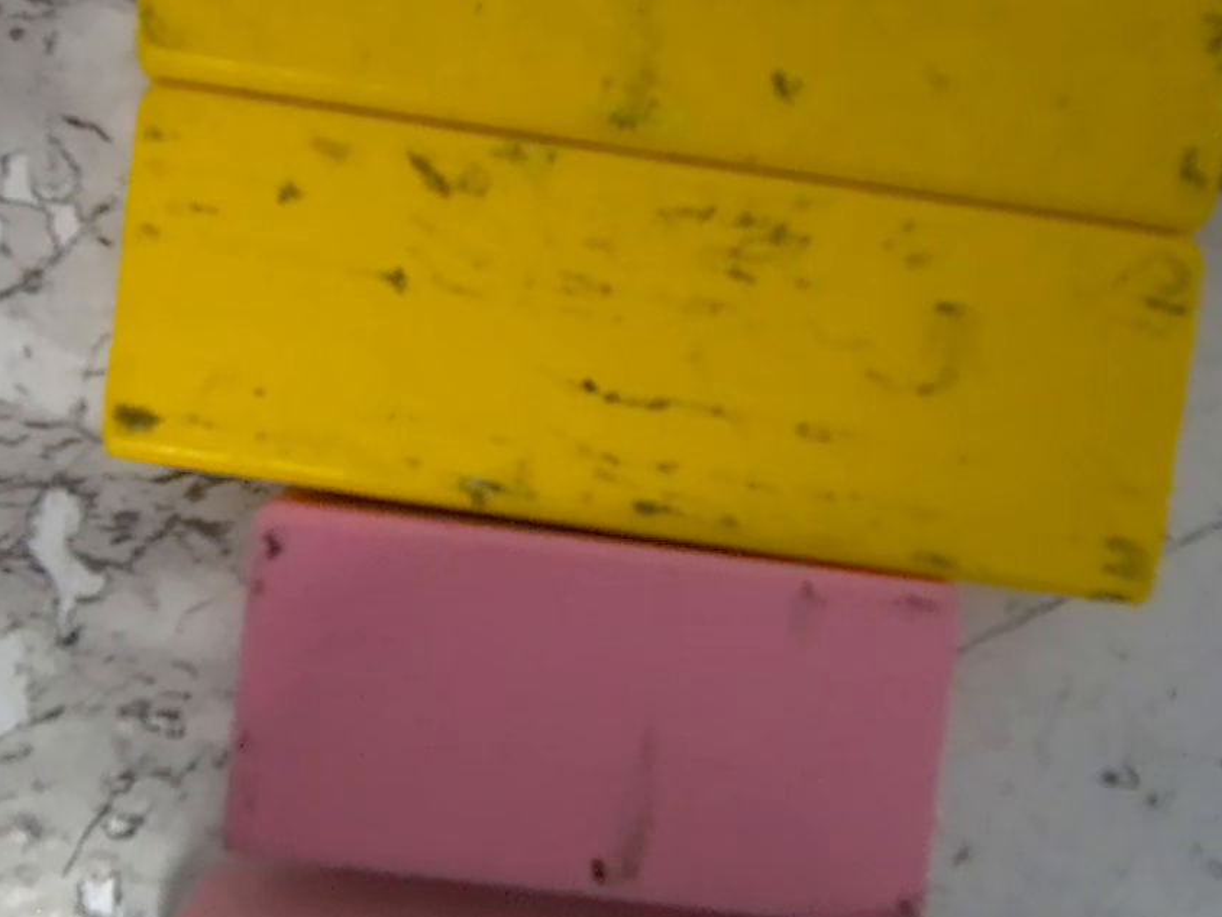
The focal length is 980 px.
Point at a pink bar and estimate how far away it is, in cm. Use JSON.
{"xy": [591, 712], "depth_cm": 8.2}
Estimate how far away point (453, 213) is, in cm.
8.0
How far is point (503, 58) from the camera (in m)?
0.08
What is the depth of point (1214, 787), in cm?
9.8
